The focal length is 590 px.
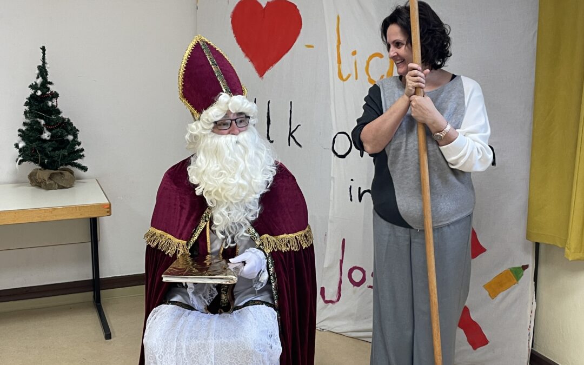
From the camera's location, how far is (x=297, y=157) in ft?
10.6

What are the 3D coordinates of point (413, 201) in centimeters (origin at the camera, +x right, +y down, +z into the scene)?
(43, 7, 207)

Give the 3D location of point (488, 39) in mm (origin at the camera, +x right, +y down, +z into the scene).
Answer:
(896, -650, 2693)

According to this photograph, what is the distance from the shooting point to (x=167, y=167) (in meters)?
3.76

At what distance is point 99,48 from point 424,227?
237 centimetres

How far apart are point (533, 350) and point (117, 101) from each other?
2.70 metres

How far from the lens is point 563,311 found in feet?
8.88

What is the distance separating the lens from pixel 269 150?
2.20 meters

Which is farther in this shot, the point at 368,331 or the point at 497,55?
the point at 368,331

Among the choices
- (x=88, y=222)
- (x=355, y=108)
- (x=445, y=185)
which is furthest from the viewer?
(x=88, y=222)

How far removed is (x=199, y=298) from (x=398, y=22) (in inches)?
47.4

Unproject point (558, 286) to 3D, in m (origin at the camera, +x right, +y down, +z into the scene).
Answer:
(1.23, 0.48, 2.73)

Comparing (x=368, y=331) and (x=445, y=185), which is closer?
(x=445, y=185)

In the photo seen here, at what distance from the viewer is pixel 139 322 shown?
3.42m

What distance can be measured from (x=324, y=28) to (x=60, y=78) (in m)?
1.59

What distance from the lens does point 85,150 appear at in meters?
3.55

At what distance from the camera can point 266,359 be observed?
189 centimetres

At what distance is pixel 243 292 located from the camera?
2.12 m

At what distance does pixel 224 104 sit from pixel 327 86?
3.81 feet

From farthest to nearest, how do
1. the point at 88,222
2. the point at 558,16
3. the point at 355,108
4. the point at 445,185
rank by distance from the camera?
the point at 88,222 > the point at 355,108 > the point at 558,16 > the point at 445,185

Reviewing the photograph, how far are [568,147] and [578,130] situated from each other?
0.11 meters

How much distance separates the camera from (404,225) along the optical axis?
2.15 meters

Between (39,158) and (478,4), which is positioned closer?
(478,4)
